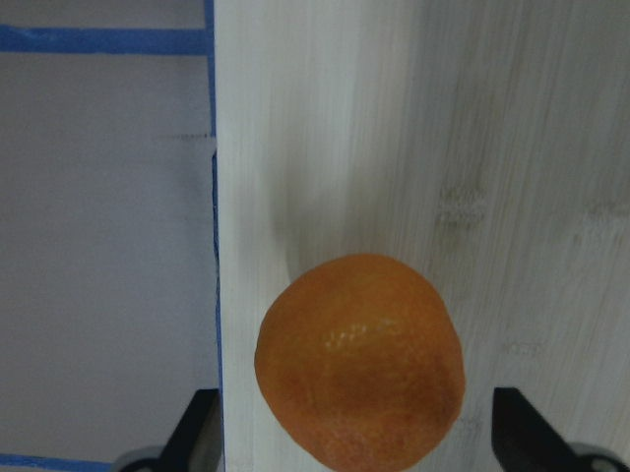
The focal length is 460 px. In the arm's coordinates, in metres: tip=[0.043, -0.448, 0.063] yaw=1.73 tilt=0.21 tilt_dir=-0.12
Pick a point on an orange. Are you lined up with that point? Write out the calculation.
Orange: at (359, 366)
Spot straight below the gripper: (353, 401)
Gap right in the image ≈ 0.002 m
Gap up in the image ≈ 0.023 m
Image right, in the arm's axes = (cos(yaw), sin(yaw)) = (cos(1.73), sin(1.73)) = (-0.159, 0.987)
Image up, in the arm's axes = (-sin(yaw), cos(yaw)) = (-0.987, -0.159)
Move = gap right * image right + gap up * image up = 0.002 * (-0.159, 0.987) + 0.023 * (-0.987, -0.159) = (-0.023, -0.002) m
Goal = tip + move = (0.043, -0.448) + (-0.023, -0.002) = (0.020, -0.450) m
Distance to move = sqrt((-0.023)^2 + (-0.002)^2) = 0.023 m
Lined up (within 0.02 m)? 0.023 >= 0.02, so no
